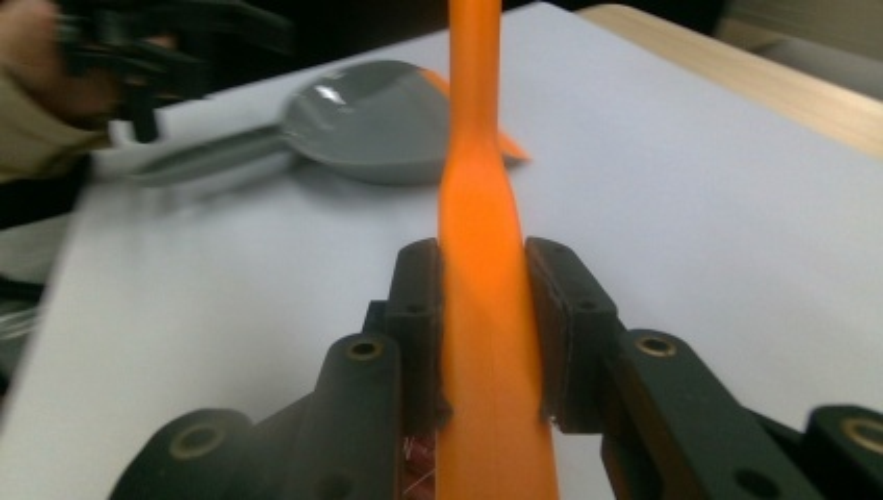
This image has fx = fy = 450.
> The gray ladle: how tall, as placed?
About 3.8 centimetres.
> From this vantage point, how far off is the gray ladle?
About 37.8 centimetres.
